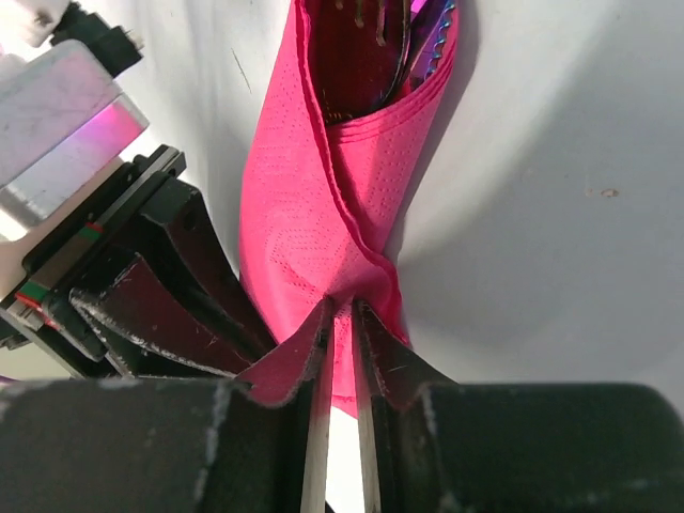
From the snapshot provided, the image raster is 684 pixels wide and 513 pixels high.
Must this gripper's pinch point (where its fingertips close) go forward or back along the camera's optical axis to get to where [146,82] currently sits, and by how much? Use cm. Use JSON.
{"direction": "forward", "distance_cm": 7.2}

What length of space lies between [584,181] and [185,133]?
0.19 metres

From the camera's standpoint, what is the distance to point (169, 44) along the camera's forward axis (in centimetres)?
18.5

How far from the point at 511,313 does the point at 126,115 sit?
0.11m

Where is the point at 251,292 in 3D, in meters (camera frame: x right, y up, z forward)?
(-0.038, -0.013, 0.169)

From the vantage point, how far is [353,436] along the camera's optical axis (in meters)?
0.21

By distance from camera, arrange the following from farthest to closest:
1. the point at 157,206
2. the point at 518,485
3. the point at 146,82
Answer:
the point at 146,82 → the point at 157,206 → the point at 518,485

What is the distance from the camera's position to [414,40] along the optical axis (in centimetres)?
8.9

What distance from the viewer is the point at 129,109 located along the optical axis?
0.334 ft

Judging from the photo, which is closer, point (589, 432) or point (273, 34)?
point (589, 432)

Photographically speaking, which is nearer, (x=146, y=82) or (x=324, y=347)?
(x=324, y=347)

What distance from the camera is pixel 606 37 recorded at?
0.221 ft

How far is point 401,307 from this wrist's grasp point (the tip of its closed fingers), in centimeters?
2.3

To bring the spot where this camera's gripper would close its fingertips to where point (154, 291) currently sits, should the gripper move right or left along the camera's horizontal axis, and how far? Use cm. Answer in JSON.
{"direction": "left", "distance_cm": 6.6}

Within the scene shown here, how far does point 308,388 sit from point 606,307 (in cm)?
6.3

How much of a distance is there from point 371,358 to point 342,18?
0.08 metres

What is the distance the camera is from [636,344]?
8.4cm

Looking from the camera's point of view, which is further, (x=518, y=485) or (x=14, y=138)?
(x=14, y=138)

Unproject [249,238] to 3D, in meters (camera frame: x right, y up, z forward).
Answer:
(-0.034, 0.007, 0.146)

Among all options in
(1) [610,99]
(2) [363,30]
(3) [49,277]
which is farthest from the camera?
(3) [49,277]

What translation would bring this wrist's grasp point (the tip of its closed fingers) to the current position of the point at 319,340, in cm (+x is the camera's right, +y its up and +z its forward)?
(-0.6, -0.3, -4.6)

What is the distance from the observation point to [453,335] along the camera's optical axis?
12.4 centimetres

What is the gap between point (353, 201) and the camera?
11.5cm

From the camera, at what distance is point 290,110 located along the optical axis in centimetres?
10.8

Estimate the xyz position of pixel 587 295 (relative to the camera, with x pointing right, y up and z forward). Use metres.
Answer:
(0.051, -0.008, 0.088)

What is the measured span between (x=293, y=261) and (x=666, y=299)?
100 mm
